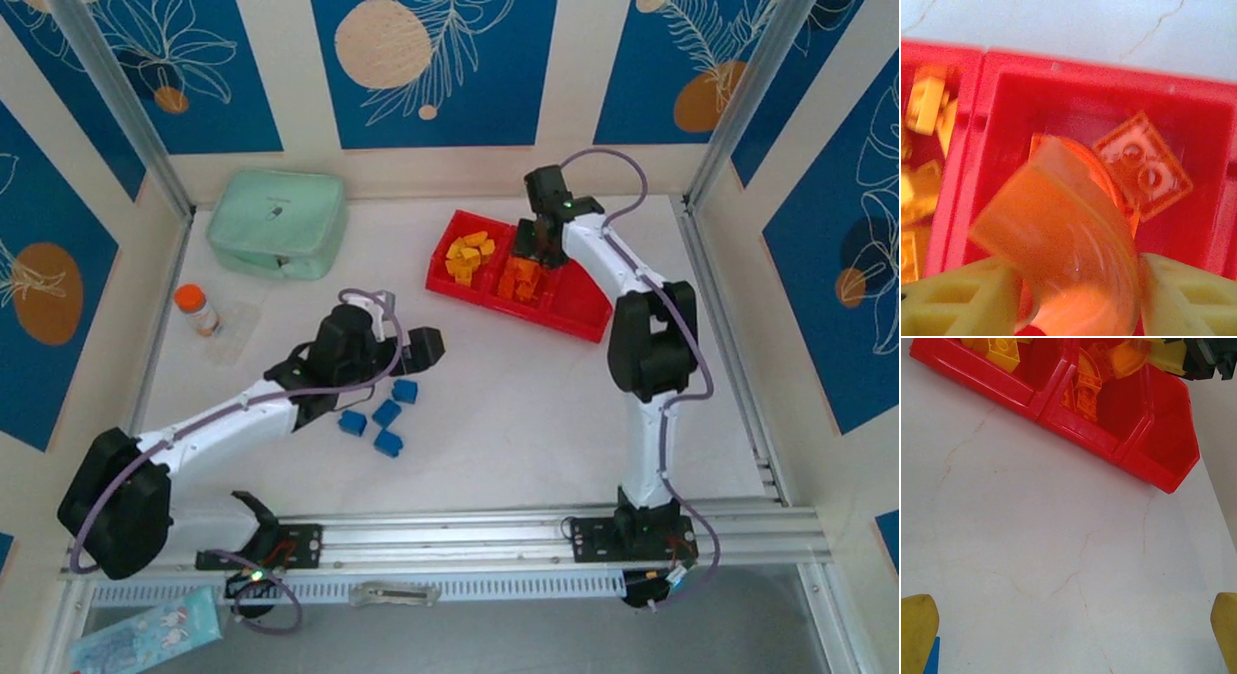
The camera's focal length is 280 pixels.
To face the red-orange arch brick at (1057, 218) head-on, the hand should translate 0.6 cm left and 2.9 cm up.
